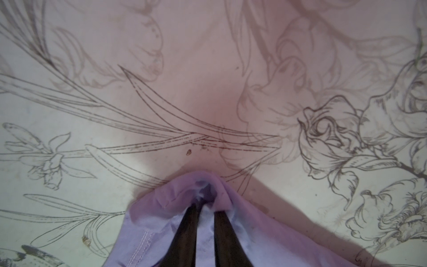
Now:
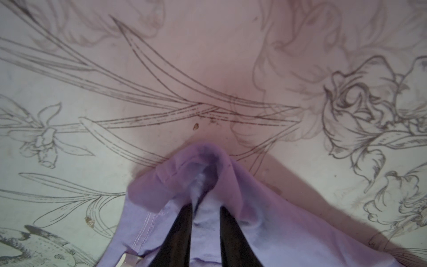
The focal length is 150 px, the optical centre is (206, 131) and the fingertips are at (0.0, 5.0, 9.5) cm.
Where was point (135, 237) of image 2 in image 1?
[131, 256]
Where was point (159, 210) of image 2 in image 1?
[156, 229]
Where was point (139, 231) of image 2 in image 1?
[135, 249]
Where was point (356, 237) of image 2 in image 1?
[341, 254]
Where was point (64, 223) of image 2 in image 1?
[61, 243]
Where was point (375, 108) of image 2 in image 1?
[343, 136]
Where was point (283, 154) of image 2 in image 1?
[267, 176]
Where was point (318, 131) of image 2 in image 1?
[296, 156]
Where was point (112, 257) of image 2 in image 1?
out of view
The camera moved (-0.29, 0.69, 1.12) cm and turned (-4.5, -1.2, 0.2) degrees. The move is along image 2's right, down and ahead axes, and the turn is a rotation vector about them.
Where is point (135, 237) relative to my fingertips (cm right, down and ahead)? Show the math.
In image 1: (131, 256)
Lens distortion: small
Corrected for the turn = (131, 256) rotated by (4.5, 1.2, -0.2) degrees = (139, 236)
Shift in x = 139 - 135 = 4 px, too small to triangulate
Depth by eye ≈ 11.0 cm
Right of the camera ≈ -5.2 cm
Down from the camera ≈ 7.4 cm
Offset = (right, down, depth) - fingertips = (-5.2, 7.4, 11.0) - (0.0, 5.0, 9.5) = (-5.2, 2.4, 1.5) cm
Would the fingertips close on that exact spot? no
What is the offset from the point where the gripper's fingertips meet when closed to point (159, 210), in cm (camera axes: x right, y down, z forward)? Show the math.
In image 1: (156, 229)
Lens distortion: small
Corrected for the turn = (156, 229) rotated by (4.5, 1.2, -0.2) degrees = (162, 213)
Shift in x = 162 - 159 = 3 px, too small to triangulate
Depth by eye ≈ 9.4 cm
Right of the camera ≈ -3.0 cm
Down from the camera ≈ 4.7 cm
Offset = (right, down, depth) - fingertips = (-3.0, 4.7, 9.4) - (0.0, 5.0, 9.5) = (-3.0, -0.3, -0.1) cm
Would the fingertips close on that exact spot? maybe
